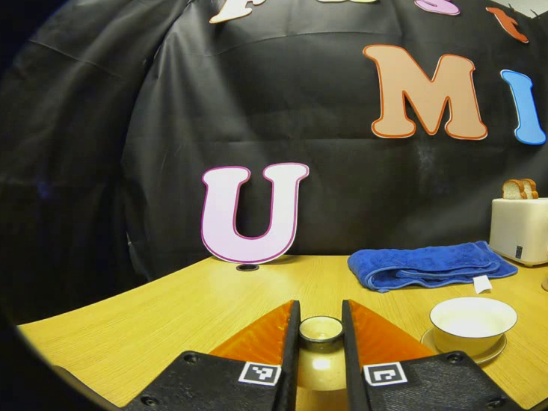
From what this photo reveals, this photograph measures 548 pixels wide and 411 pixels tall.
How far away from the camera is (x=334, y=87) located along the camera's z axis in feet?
1.772

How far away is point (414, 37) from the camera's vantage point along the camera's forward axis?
0.450 m

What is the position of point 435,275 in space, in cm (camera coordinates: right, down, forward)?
(26.9, 14.3, 32.7)

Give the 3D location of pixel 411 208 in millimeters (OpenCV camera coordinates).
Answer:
(347, 12, 537)

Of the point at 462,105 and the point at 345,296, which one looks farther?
the point at 462,105

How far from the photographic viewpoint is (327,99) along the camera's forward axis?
1.806 feet

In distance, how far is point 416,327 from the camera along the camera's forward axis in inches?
8.50

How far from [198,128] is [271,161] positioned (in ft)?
0.821

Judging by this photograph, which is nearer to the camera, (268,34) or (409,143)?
(409,143)

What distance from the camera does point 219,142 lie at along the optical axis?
0.640 metres

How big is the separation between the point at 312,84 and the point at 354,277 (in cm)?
54.7

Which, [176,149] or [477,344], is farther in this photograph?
[176,149]

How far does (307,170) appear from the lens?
0.601m

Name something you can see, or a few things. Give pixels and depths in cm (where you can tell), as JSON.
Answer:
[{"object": "open teacup", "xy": [472, 322]}, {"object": "small porcelain teacup lid", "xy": [322, 329], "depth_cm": 10.6}]

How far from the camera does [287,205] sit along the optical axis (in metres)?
0.596

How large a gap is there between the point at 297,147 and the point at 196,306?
0.474 m

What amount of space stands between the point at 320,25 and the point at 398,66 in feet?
0.970

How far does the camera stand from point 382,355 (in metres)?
0.069
